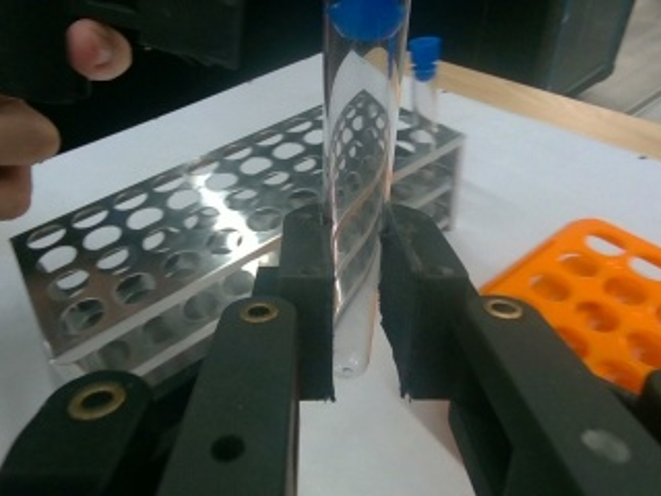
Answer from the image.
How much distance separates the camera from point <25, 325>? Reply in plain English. I'd estimate 28.5 cm.
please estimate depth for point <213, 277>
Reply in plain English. Maybe 20.5 cm.
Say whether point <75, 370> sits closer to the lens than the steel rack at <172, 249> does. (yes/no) Yes.
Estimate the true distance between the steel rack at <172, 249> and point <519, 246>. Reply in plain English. Around 21.9 cm, point to point.
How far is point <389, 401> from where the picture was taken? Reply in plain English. About 22.8 cm from the camera.
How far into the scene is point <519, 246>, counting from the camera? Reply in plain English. It's roughly 30.0 cm from the lens.
